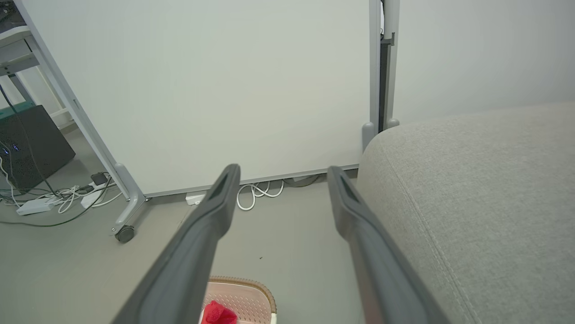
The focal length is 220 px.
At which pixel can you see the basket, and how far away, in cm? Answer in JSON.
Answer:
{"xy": [244, 294], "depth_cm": 44.4}

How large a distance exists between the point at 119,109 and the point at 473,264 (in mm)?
949

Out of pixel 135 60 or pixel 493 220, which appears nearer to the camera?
pixel 493 220

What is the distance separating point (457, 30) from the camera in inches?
22.43

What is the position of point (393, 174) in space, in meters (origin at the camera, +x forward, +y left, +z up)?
(0.354, -0.175, -0.024)

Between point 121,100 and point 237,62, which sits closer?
point 237,62

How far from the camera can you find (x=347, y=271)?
0.562m

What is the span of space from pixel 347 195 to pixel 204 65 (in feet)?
2.252

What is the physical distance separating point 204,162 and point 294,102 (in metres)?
0.407

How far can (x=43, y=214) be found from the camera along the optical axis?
43.32 inches

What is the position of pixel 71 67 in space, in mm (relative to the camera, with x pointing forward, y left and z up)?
(657, 674, 291)

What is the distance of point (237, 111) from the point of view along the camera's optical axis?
28.39 inches

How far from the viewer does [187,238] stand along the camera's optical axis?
0.068 meters

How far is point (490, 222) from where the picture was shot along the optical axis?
0.219m

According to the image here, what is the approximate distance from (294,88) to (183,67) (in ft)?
1.115

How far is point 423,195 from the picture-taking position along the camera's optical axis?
11.26 inches

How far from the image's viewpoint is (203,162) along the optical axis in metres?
0.832

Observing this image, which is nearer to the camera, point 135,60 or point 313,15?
point 313,15
